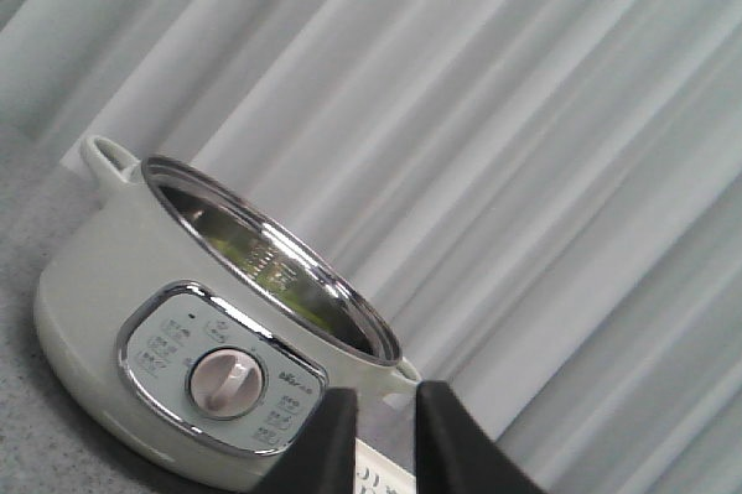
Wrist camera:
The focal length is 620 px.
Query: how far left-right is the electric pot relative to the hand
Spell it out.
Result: Left by one hundred millimetres.
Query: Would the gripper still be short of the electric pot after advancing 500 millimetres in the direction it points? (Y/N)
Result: N.
